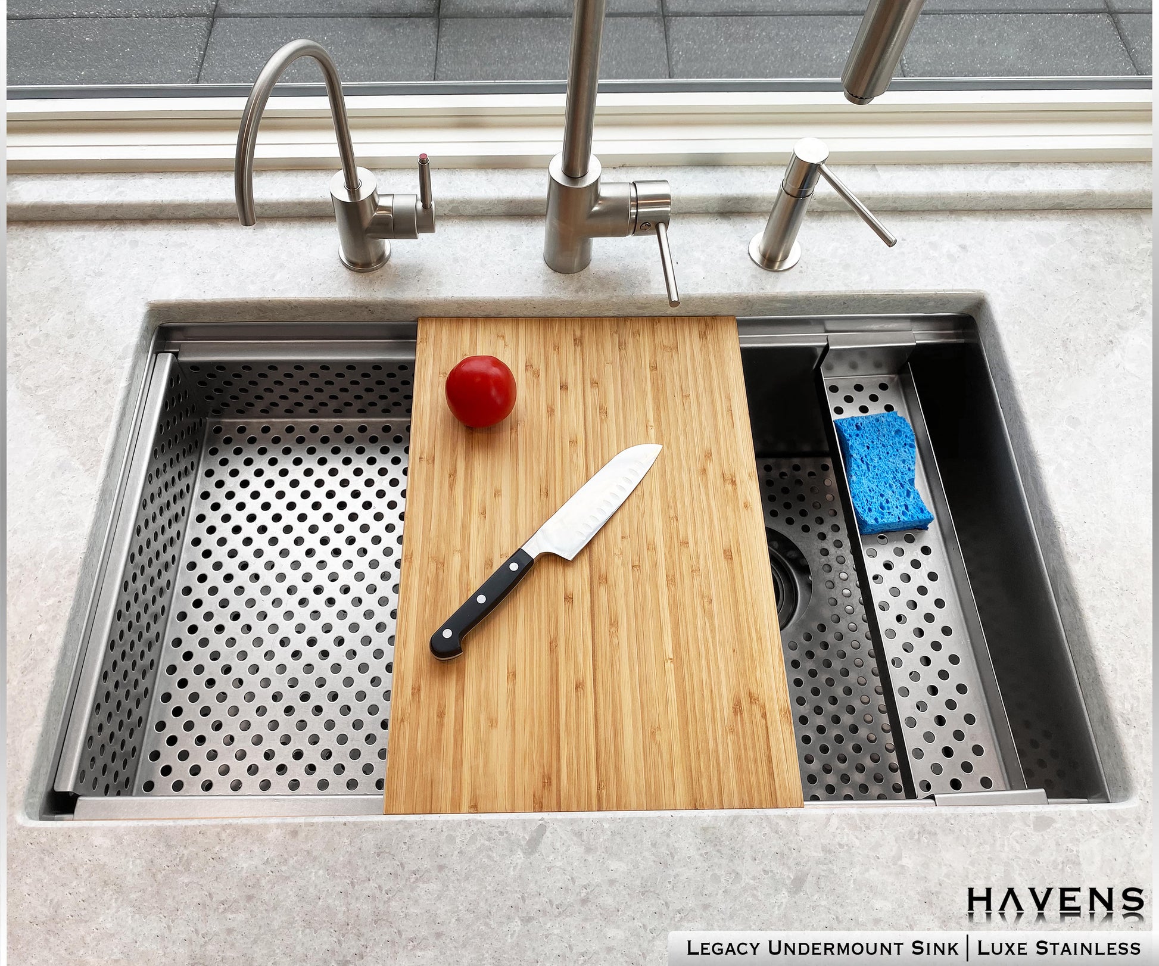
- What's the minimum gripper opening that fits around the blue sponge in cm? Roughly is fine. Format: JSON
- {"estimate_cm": 6}
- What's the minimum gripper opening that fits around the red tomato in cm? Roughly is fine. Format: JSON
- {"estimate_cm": 6}
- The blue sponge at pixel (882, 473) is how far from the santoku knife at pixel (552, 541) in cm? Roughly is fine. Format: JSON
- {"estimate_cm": 33}
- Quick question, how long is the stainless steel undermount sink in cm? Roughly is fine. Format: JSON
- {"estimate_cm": 86}
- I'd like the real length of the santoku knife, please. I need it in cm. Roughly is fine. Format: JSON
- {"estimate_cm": 25}
